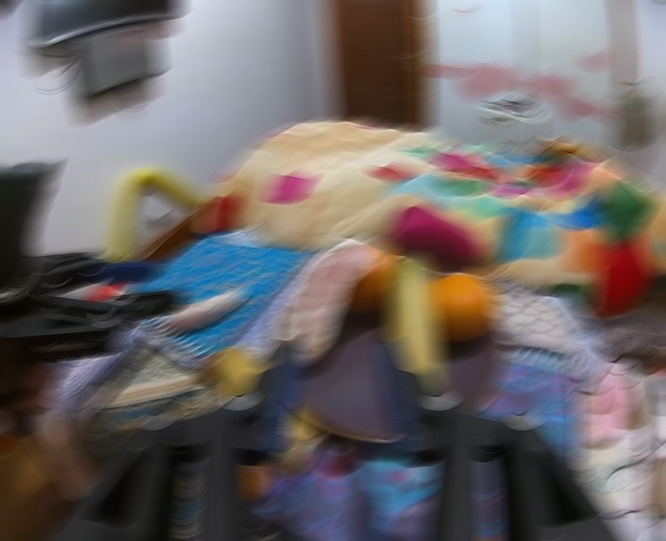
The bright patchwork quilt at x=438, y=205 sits 0.460 metres from the camera.
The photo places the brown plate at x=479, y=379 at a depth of 0.182 metres.
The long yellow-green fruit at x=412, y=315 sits 0.188 metres from the camera.
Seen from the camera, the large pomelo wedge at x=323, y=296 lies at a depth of 0.215 metres.
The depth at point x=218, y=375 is 0.195 metres.
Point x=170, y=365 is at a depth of 0.233 metres.
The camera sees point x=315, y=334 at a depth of 0.202 metres.
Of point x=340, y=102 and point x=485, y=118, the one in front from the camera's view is point x=485, y=118.
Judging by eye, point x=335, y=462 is 0.152 metres from the camera.
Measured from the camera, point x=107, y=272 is 0.180 metres away.
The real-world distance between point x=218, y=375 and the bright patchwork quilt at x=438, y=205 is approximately 0.424 metres.
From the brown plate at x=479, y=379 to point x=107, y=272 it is 0.307 metres.
